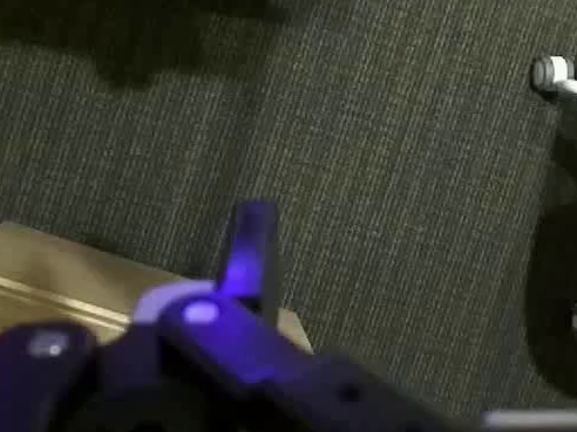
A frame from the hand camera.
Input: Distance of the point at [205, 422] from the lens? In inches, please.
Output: 4.7
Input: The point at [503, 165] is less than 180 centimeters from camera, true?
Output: Yes
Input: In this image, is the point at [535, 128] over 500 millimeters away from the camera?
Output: Yes
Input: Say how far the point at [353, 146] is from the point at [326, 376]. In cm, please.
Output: 108.7
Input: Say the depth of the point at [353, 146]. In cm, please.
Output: 117.4
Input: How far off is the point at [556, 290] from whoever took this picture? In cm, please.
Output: 123.9
